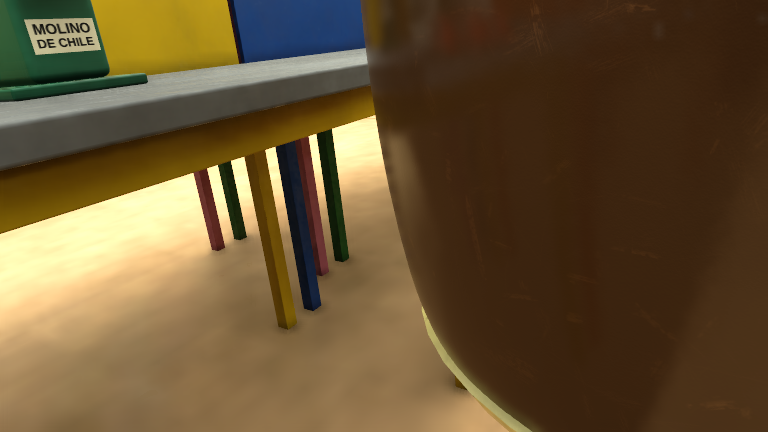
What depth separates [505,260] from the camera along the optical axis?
0.147 meters

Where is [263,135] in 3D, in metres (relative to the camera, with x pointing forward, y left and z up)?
(0.553, 0.138, 0.092)

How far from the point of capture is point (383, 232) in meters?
2.202

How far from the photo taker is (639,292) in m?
0.118

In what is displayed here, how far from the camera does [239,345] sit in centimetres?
146.3

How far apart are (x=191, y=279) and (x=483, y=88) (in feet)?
6.535

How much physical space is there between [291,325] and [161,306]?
55.7 centimetres

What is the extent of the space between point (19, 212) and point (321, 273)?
1.494 meters

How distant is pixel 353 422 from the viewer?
1.122 metres

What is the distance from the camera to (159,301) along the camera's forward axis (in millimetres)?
1782

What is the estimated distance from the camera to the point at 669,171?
0.339 feet

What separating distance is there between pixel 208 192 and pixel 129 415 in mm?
1080

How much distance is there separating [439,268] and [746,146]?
108 mm

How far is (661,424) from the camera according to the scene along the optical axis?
0.431ft

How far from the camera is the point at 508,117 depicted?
127 mm

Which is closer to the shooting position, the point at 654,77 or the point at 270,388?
the point at 654,77

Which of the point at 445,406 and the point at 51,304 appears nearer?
the point at 445,406

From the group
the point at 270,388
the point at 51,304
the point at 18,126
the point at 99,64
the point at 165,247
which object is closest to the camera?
the point at 18,126

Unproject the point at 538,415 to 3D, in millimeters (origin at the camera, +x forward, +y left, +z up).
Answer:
(169, -54, -70)

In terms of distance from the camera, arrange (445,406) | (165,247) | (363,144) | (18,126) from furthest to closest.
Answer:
(363,144) → (165,247) → (445,406) → (18,126)

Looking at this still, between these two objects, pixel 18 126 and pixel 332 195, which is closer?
pixel 18 126

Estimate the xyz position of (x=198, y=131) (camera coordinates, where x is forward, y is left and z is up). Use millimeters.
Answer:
(482, 185, 84)
